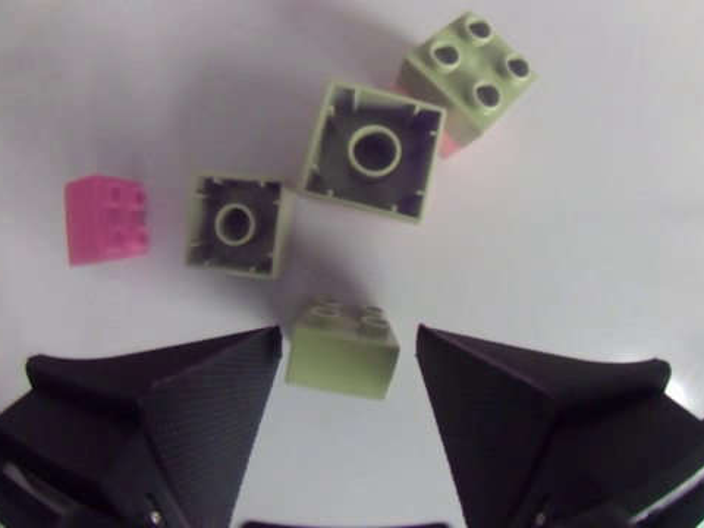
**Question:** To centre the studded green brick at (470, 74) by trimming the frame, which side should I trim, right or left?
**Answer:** Left.

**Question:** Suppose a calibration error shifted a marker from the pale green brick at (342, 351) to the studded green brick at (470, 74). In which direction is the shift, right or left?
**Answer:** Right.

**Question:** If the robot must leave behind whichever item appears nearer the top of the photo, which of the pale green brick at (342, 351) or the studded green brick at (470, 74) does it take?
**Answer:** The pale green brick.

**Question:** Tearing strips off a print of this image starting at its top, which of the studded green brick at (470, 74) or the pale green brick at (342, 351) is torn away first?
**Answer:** The studded green brick.

